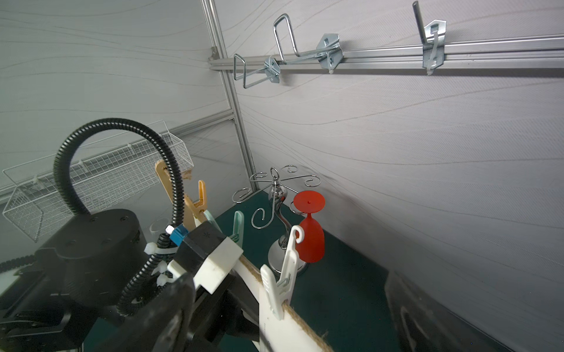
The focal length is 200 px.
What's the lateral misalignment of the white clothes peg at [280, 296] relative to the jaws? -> left 0.007 m
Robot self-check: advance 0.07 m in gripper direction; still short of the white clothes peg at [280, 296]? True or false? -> false
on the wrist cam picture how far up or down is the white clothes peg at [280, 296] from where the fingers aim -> down 0.074 m
